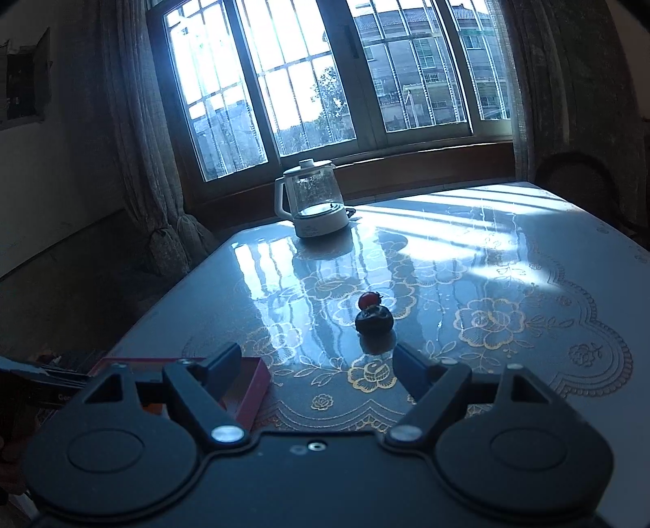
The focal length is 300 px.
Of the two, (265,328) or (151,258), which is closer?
(265,328)

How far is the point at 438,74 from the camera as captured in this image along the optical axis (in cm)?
108.1

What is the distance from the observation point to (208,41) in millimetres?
1131

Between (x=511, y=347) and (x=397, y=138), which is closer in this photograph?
(x=511, y=347)

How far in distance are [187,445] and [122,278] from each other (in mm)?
1757

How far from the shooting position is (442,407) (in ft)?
0.213

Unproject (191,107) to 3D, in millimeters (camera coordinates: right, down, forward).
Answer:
(-678, -896, 1303)

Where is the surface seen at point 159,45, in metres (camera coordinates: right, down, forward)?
(-0.856, -1.245, 1.080)

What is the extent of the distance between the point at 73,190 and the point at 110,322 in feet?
2.656

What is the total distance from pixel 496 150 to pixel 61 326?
2.226m

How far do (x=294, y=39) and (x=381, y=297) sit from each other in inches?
54.83

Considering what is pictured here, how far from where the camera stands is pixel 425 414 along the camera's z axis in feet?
0.206

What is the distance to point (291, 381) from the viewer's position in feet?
0.990

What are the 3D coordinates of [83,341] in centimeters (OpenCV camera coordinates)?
(-130.1, 34.8, 126.0)

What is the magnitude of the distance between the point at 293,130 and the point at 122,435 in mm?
1452

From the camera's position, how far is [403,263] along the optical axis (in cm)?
47.5

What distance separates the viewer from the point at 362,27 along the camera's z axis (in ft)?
3.376

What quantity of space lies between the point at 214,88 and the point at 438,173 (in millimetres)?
1163

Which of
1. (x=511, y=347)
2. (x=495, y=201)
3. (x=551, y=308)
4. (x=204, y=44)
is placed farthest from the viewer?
(x=204, y=44)

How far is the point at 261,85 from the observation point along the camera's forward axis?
47.25 inches

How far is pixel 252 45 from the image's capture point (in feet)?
3.705

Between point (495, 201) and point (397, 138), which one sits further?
point (397, 138)

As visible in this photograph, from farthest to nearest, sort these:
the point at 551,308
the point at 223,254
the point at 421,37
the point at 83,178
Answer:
the point at 83,178, the point at 421,37, the point at 223,254, the point at 551,308
